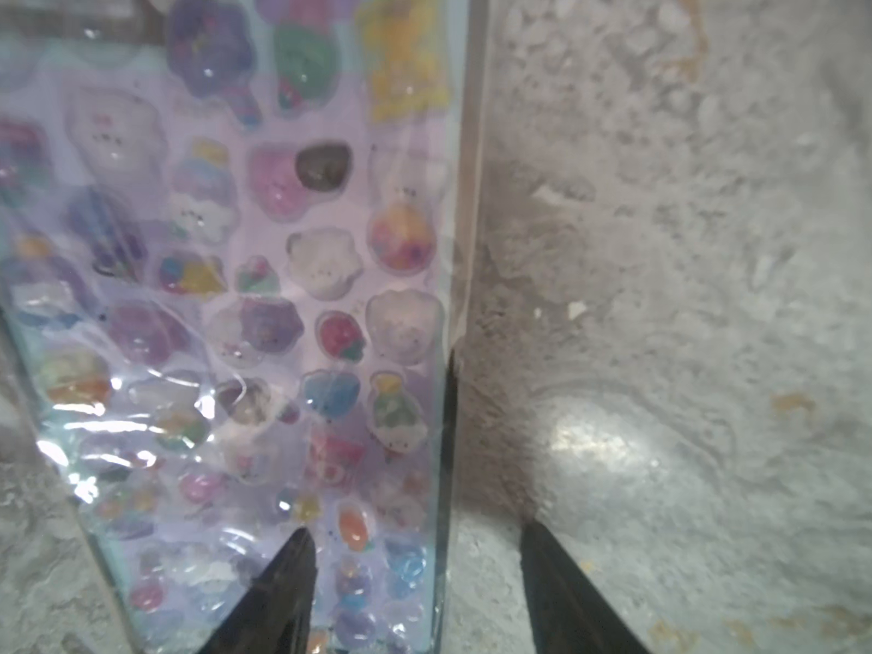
Need to know: does aligning with the lilac sheet @ x=244, y=284 require a leftward move of the jaws? Return a boolean.
=> true
How should the TCP move vertically in its camera image, up or down, to point straight at the lilac sheet @ x=244, y=284?
=> up
What is the forward (approach-axis) distance from the jaw tips to the lilac sheet @ x=244, y=284? Give it in centimeters. No need to be exact. Just the number.
=> 1
